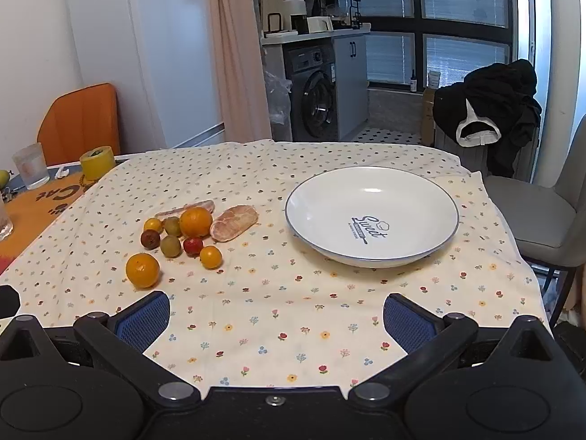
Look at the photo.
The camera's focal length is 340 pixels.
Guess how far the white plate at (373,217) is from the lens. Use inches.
16.7
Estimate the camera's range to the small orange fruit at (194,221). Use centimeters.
41.6
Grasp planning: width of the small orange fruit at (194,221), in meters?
0.042
